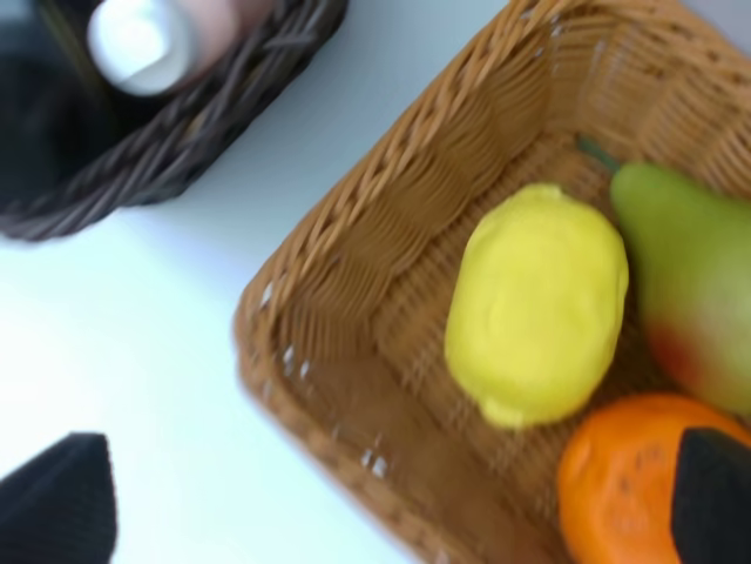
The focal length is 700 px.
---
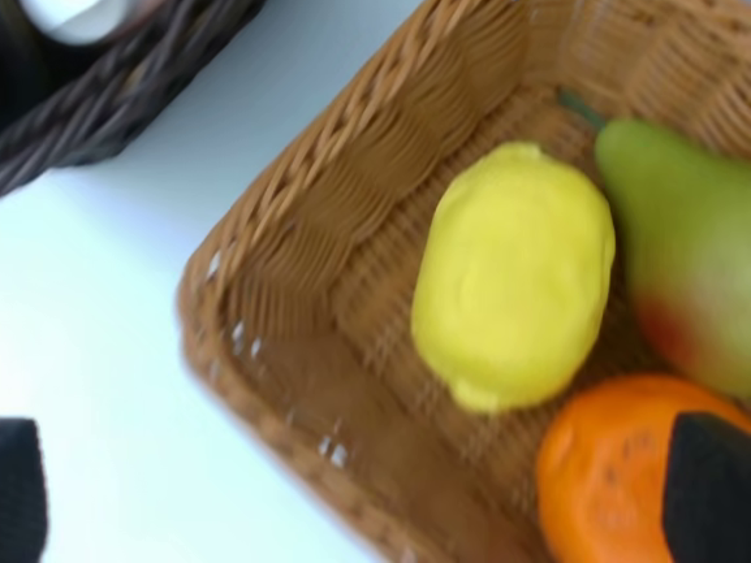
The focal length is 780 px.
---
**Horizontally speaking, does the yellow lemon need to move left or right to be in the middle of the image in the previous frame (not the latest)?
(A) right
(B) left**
(B) left

